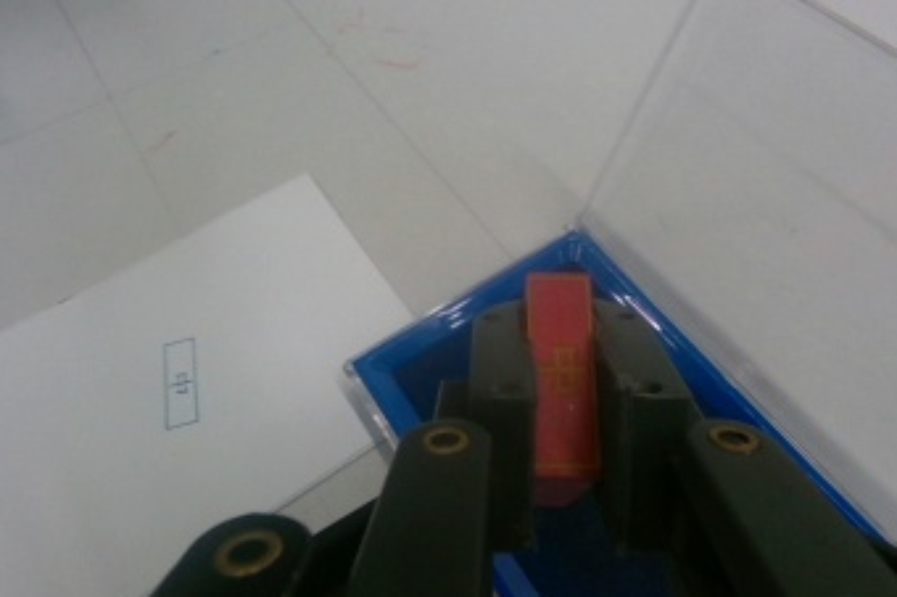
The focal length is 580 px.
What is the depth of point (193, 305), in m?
0.192
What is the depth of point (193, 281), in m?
0.197
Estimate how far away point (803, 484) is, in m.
0.062
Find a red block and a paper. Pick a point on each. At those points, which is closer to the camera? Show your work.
Red block: at (560, 297), depth ≈ 10.0 cm
Paper: at (149, 413), depth ≈ 17.4 cm
Compare the depths: 10.0 < 17.4
Closer: red block
